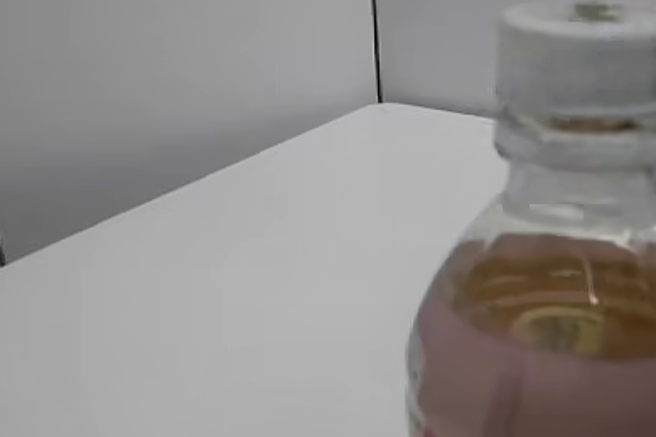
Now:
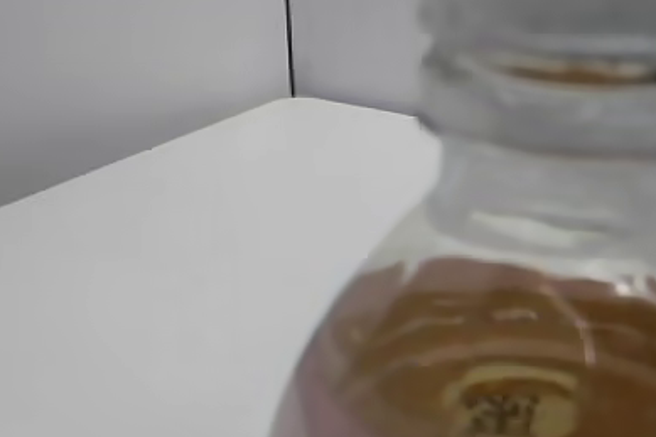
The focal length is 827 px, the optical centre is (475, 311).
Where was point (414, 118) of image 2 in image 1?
[493, 119]
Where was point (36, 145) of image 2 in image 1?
[167, 150]
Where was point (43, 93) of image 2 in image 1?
[173, 104]
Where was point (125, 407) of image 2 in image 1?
[263, 362]
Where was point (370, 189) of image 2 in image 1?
[454, 185]
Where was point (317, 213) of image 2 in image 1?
[409, 206]
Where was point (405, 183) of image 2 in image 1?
[485, 178]
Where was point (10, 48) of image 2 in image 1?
[148, 66]
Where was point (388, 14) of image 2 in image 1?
[470, 24]
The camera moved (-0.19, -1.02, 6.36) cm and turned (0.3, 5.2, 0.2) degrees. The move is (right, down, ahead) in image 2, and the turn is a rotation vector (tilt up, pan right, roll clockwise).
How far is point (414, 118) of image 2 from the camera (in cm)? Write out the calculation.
Match in image 1: (493, 119)
Lens distortion: small
Without the rotation = (493, 119) rotated by (-0.3, -5.2, -0.2) degrees = (417, 123)
Shift in y = 123 - 118 = 5 px, too small to triangulate
Depth ≈ 70.8 cm
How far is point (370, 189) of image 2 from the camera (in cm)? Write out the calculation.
Match in image 1: (454, 185)
Lens distortion: small
Without the rotation = (454, 185) rotated by (-0.3, -5.2, -0.2) degrees = (378, 189)
Shift in x = 378 - 370 = 8 px, too small to triangulate
Depth ≈ 55.9 cm
